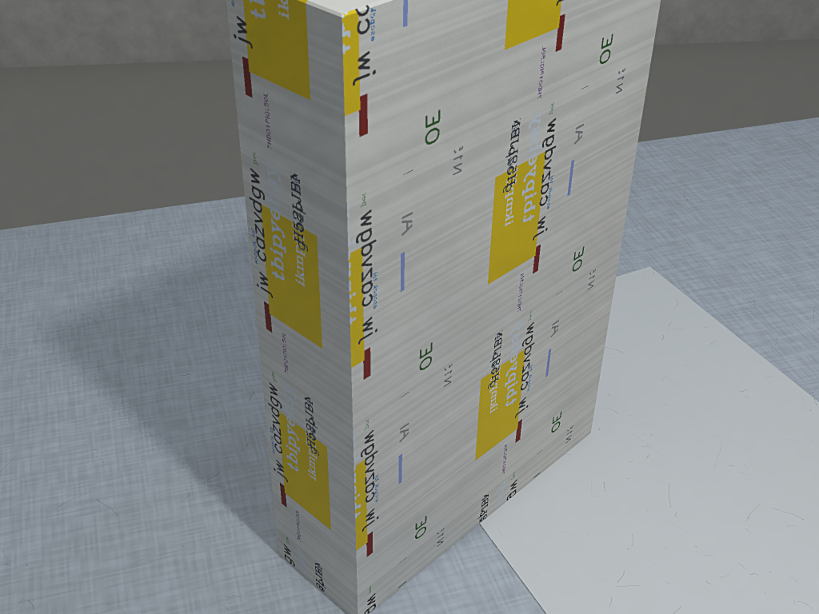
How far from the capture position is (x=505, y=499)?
54.6cm

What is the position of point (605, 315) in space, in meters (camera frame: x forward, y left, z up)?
(0.538, -0.104, -0.004)

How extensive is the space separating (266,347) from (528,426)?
0.161 meters

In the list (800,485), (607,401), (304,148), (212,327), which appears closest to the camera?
(304,148)

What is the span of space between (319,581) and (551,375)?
15.5 cm

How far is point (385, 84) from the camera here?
1.105 ft

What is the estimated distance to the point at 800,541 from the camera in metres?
0.529

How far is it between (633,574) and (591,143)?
218mm

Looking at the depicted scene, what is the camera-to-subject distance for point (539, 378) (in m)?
0.513

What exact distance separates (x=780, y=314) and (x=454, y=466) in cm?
31.6

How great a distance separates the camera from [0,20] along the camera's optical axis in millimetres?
3050

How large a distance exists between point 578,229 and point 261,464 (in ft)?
0.739

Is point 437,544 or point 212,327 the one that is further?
point 212,327

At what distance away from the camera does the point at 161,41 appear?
3147mm

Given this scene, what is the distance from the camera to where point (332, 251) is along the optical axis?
1.205ft

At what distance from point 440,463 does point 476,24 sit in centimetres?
20.9

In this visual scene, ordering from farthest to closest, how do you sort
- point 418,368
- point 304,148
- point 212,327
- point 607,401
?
point 212,327, point 607,401, point 418,368, point 304,148

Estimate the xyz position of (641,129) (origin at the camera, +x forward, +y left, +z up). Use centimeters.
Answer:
(285.3, -64.9, 49.9)

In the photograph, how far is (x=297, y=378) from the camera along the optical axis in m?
0.426

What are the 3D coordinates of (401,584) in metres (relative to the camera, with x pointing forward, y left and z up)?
(0.500, 0.004, -0.137)

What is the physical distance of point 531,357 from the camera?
0.497 metres

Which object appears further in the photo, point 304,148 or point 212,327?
point 212,327

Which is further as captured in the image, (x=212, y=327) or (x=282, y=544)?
(x=212, y=327)
